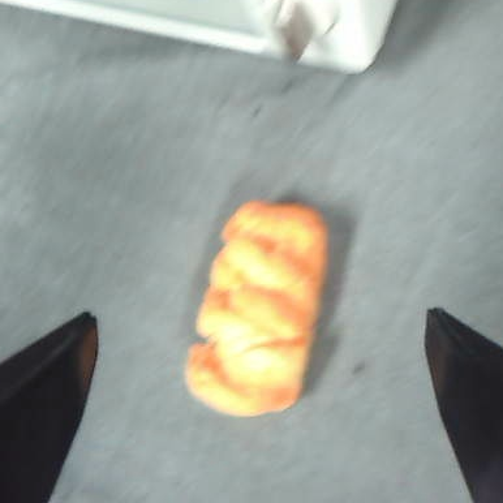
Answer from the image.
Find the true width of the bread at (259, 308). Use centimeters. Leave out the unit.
5.9
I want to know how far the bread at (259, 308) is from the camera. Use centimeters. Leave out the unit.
28.5
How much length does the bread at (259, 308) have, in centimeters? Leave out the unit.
10.8
